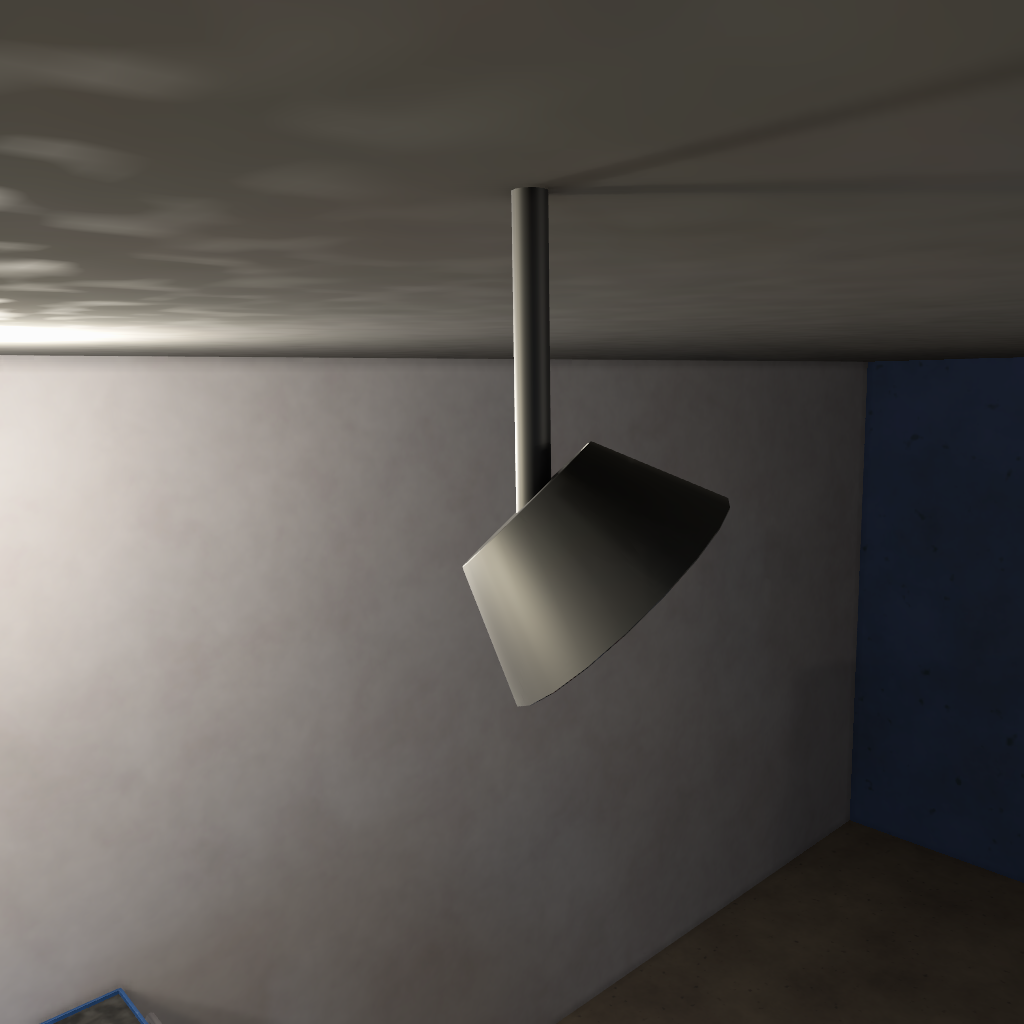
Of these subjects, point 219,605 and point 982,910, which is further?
point 982,910

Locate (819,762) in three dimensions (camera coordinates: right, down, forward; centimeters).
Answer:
(166.0, 135.2, 486.8)

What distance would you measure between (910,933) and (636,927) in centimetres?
131.3

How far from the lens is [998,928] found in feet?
13.601

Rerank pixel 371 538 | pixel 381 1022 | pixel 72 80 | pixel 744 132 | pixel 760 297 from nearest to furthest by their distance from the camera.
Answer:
pixel 72 80 < pixel 744 132 < pixel 760 297 < pixel 371 538 < pixel 381 1022

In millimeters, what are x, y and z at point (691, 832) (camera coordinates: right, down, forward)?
(816, 1457, 4099)

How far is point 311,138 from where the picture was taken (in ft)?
0.965

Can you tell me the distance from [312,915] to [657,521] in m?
2.772

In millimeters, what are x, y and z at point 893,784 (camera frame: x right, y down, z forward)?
(2100, 1500, 4963)

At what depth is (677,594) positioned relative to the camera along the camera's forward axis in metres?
3.857

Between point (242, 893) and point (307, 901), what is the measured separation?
23.2 centimetres

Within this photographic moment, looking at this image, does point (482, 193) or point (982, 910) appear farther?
point (982, 910)

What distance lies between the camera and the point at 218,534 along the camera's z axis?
242.9cm

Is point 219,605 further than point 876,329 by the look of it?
Yes

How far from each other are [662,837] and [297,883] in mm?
1830

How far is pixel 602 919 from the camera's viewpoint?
3716 millimetres

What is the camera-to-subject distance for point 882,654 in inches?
194.04

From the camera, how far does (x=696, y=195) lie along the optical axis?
1.296ft

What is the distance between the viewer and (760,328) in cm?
145.3

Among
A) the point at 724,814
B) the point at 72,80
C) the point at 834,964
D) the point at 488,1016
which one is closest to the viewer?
the point at 72,80

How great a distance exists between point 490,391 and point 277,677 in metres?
1.156

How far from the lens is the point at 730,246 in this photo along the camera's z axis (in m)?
0.549

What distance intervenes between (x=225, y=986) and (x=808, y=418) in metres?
3.470
